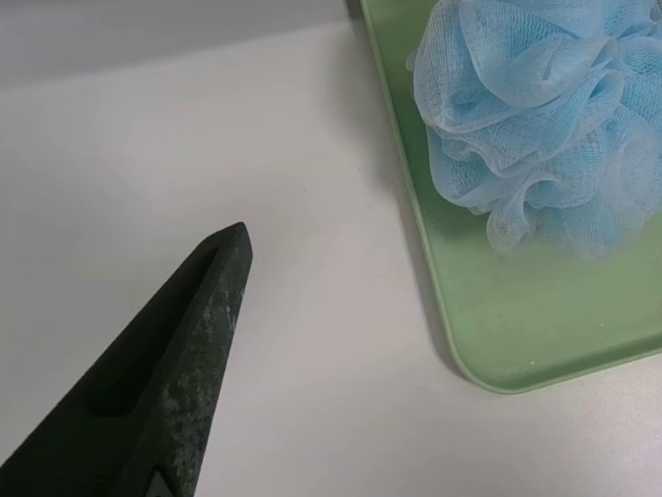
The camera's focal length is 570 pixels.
Is it the tray near (556, 327) or the pouf near (565, 98) that's closer to the camera?
=> The pouf
Quick one: depth of point (484, 105)? In cm, please.
=> Roughly 23.1 centimeters
Depth of point (327, 81) from the viewer? In cm, please.
=> Roughly 32.4 centimeters
distance from the tray near (556, 327) to the pouf near (565, 98)? In cm, please.
=> Roughly 14.4 centimeters
